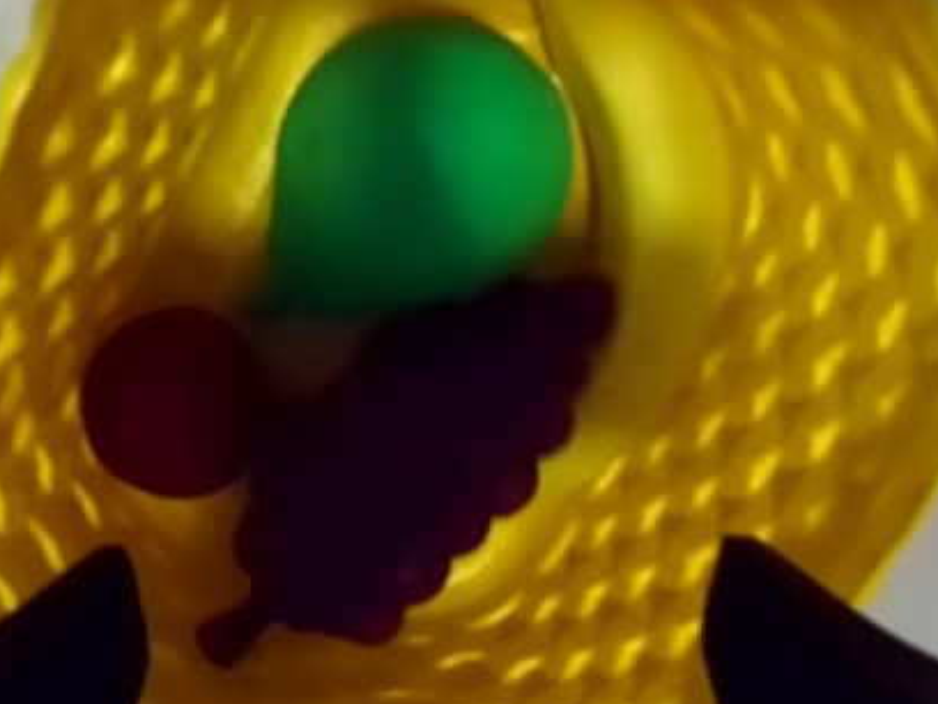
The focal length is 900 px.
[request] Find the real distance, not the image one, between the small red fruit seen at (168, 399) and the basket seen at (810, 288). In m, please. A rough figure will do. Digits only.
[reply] 0.15
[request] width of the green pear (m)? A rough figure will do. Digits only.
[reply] 0.07
